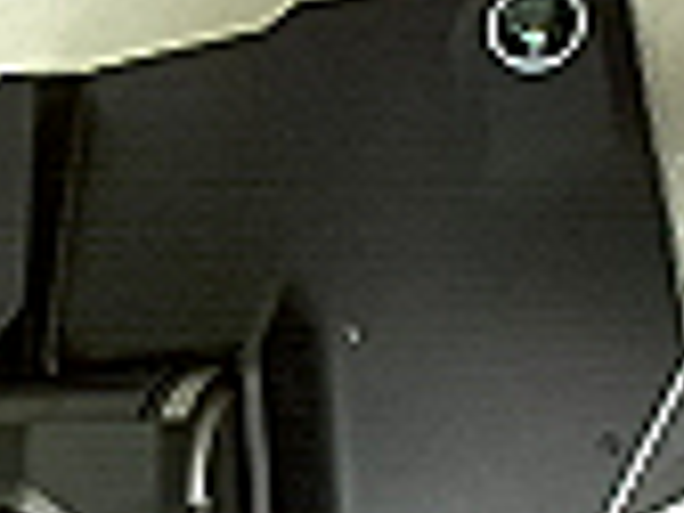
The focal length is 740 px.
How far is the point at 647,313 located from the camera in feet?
1.29

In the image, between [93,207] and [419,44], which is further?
[93,207]

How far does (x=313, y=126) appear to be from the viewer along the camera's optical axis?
45.4 cm

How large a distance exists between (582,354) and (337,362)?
13.4cm

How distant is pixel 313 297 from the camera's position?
436mm

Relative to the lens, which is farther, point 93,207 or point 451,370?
point 93,207

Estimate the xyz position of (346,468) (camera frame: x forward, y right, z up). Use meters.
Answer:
(0.418, 0.002, -0.118)

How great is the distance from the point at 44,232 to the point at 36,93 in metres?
0.11

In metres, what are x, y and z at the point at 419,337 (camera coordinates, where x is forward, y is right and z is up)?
(0.420, 0.044, -0.046)

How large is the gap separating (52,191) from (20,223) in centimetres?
3.6

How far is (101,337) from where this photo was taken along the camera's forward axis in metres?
0.52

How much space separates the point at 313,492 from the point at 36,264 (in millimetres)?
263

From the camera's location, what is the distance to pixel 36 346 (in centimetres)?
52.3

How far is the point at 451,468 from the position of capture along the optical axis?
15.97 inches

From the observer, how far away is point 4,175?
54.1 cm

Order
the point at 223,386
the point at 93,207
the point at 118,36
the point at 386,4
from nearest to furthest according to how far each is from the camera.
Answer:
the point at 223,386 → the point at 386,4 → the point at 93,207 → the point at 118,36

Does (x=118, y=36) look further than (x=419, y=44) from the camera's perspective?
Yes

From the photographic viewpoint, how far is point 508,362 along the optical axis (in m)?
0.41

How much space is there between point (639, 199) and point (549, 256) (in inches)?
2.22

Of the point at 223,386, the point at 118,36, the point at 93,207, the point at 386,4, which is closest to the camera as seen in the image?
the point at 223,386

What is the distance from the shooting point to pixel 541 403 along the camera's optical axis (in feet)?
1.31

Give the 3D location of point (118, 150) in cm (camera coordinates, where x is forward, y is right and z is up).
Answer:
(55.9, -17.2, 8.2)

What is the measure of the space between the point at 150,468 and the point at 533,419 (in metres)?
0.20
